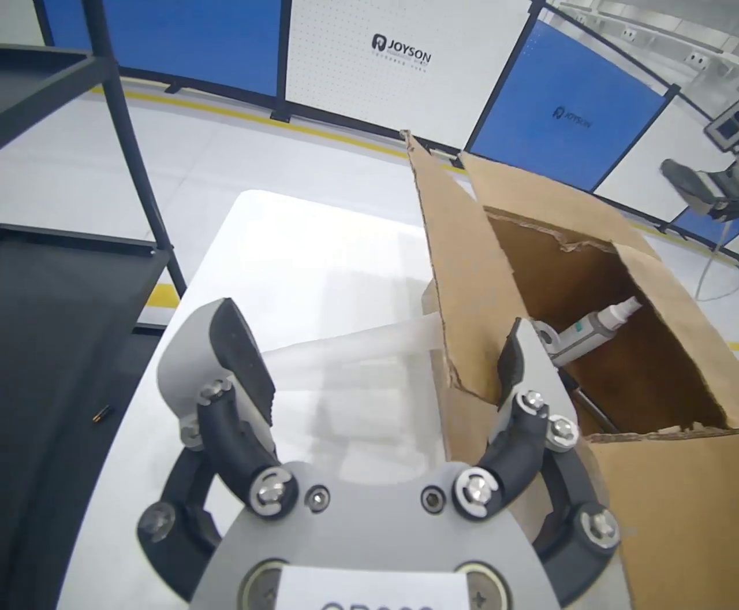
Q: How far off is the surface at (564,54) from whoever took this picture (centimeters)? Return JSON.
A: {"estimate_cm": 165.4}
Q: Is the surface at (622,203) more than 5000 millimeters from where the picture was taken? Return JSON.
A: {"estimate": false}
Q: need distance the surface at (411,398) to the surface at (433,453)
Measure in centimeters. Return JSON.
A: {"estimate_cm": 5.9}
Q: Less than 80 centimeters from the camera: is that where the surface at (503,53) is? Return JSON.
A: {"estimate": false}
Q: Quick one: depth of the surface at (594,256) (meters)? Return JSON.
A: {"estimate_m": 0.347}
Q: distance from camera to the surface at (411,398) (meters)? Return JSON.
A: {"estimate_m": 0.311}
